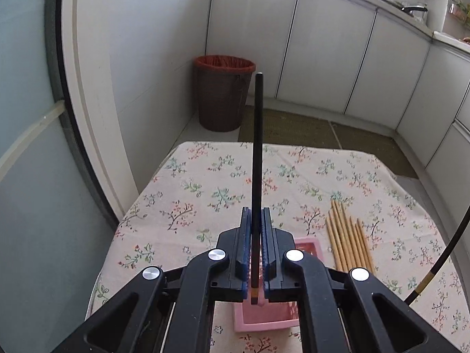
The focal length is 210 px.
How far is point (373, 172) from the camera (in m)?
0.425
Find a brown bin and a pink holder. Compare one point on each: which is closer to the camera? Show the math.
Brown bin: pixel (222, 77), depth ≈ 73.9 cm
Pink holder: pixel (265, 316), depth ≈ 19.4 cm
Compare the depths: 19.4 < 73.9
Answer: pink holder
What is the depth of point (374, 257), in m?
0.272
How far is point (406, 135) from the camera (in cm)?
103.4
